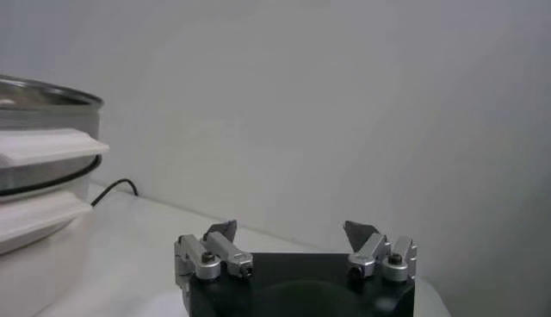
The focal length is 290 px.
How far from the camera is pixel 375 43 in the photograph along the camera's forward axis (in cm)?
47.0

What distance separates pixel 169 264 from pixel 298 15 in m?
0.449

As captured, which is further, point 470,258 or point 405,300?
point 470,258

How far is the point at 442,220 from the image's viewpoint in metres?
0.500

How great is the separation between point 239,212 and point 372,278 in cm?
44.7

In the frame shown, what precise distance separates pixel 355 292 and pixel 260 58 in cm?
47.1

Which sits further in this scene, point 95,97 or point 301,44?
point 301,44

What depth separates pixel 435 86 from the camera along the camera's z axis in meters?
0.462

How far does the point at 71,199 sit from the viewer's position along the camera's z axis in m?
0.259

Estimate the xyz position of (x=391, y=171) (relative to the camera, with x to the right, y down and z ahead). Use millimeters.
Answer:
(198, 18, 501)

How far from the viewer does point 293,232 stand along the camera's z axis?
55.7cm

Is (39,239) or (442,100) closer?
(39,239)

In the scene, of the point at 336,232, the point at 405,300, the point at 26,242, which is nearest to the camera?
the point at 405,300

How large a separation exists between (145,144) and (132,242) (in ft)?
0.758

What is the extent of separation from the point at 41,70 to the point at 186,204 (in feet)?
1.458

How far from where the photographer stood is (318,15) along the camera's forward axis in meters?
0.483

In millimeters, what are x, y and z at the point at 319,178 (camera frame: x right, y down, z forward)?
(76, 31, 529)

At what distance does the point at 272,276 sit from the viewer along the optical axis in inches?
5.65

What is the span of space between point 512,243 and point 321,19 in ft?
1.651

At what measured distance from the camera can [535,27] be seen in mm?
423

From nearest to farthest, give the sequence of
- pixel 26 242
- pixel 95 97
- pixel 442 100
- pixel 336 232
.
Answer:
1. pixel 26 242
2. pixel 95 97
3. pixel 442 100
4. pixel 336 232

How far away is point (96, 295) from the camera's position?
1.060 feet

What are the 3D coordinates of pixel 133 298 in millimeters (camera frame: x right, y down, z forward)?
(-170, 160, 331)
